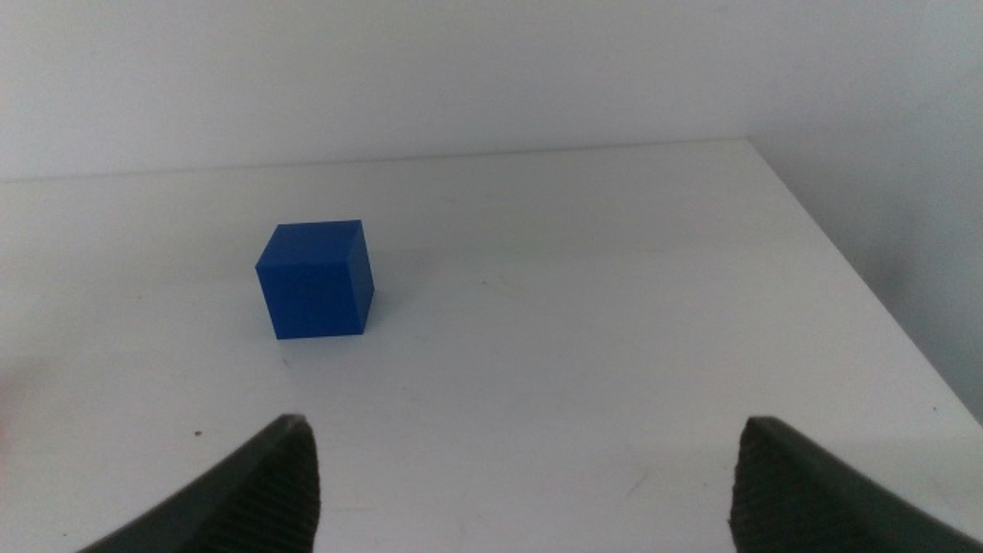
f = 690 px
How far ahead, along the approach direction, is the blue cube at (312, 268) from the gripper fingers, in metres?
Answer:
0.259 m
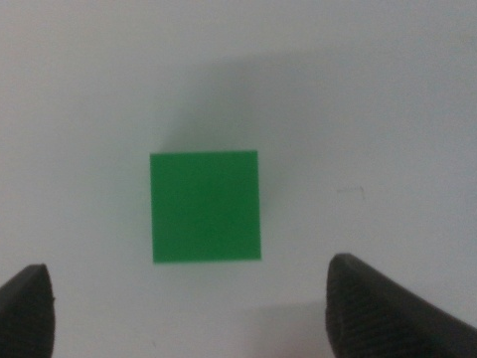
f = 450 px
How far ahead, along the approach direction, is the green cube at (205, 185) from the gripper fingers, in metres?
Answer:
0.089 m
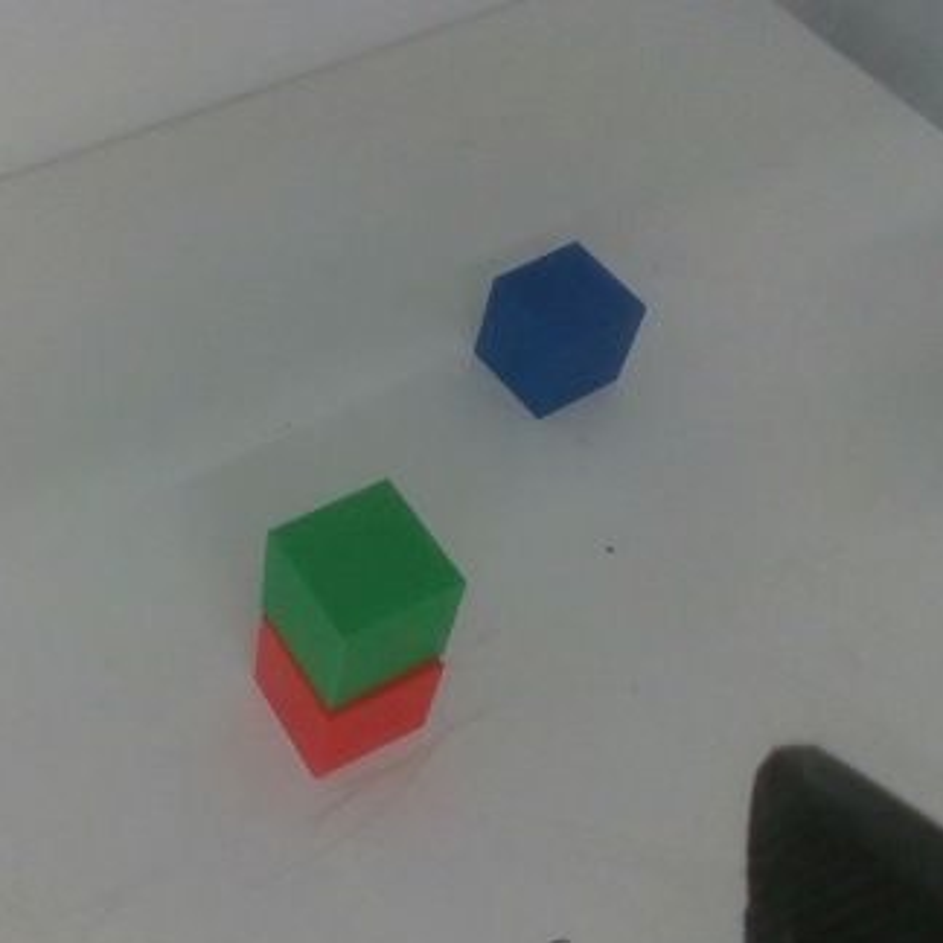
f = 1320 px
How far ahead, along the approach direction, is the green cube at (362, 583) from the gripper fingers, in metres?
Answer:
0.303 m
